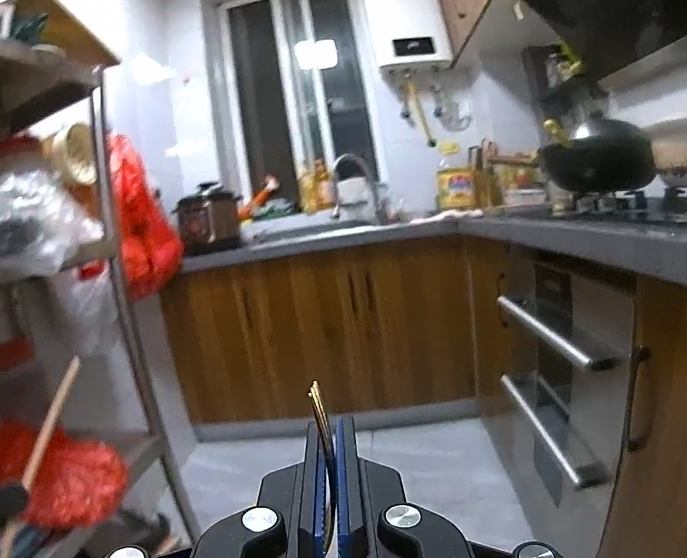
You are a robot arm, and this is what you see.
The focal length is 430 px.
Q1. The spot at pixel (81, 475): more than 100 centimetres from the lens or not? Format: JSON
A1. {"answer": false}

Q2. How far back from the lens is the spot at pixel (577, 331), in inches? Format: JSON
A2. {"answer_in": 25.4}

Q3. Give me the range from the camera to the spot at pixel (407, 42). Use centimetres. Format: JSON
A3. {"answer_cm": 176.3}

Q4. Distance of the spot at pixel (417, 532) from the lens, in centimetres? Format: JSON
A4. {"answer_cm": 6.9}

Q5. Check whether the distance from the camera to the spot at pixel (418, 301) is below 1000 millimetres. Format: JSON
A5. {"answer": false}

